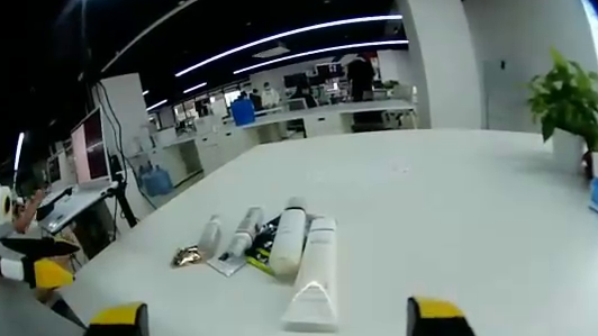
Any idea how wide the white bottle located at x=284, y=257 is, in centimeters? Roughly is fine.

approx. 4 cm

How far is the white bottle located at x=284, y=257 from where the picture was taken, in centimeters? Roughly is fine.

approx. 30 cm

